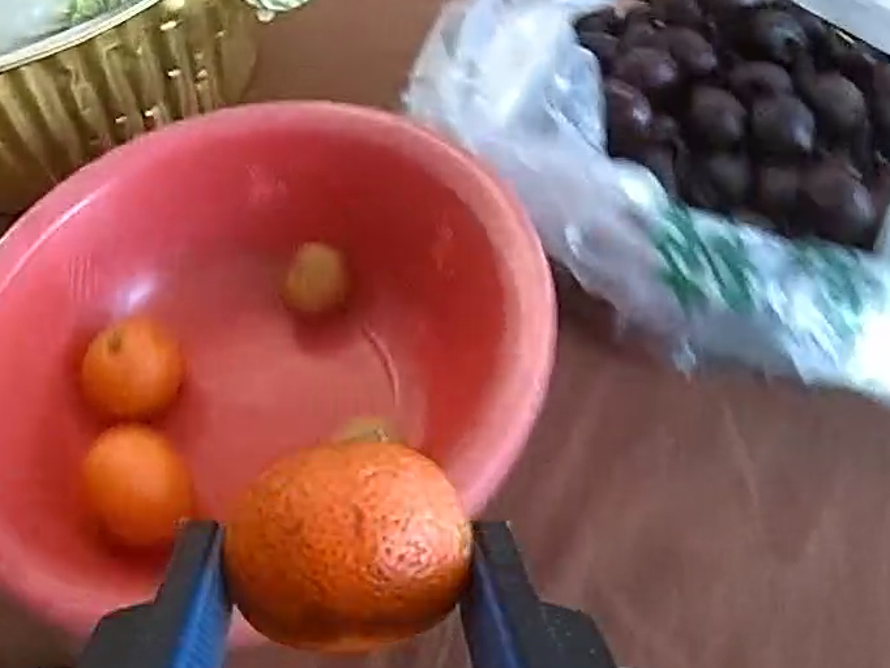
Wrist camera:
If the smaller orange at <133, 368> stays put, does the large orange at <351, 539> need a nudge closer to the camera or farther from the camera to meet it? farther
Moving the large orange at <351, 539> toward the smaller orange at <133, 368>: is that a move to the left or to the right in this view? left
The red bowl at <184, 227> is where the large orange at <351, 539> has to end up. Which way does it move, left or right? left
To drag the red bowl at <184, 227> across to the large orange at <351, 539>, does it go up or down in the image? down
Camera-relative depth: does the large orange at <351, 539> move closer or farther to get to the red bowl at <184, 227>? farther
